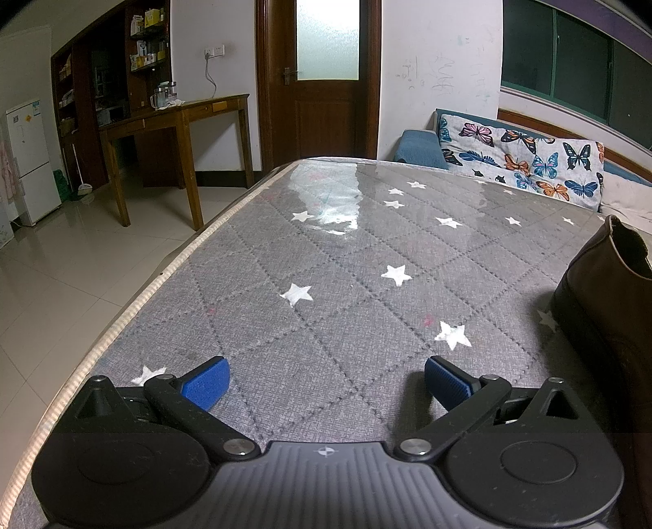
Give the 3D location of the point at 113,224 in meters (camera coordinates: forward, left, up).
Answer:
(1.870, 1.657, 0.468)

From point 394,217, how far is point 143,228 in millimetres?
1997

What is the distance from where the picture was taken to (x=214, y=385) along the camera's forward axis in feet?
0.406

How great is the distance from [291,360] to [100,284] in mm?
1654

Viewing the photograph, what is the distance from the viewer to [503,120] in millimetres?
1553

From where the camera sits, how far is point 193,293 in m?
0.204

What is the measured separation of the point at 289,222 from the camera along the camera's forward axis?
294 millimetres

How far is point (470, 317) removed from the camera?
18.4 centimetres

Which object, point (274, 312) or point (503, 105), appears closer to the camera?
point (274, 312)

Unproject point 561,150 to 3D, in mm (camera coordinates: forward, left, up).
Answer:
(1260, -1387, 800)

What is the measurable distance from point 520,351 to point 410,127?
1.924 m

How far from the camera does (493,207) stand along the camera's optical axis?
34.3cm

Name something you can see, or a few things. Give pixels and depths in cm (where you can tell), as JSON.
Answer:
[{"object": "brown shoe", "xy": [607, 301]}, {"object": "star-print table", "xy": [346, 293], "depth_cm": 20.5}]

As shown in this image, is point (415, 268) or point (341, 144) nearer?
point (415, 268)

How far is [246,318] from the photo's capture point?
0.186 m

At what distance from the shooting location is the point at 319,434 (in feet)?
0.411

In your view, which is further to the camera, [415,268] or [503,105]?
[503,105]

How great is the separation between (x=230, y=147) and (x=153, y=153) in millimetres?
831
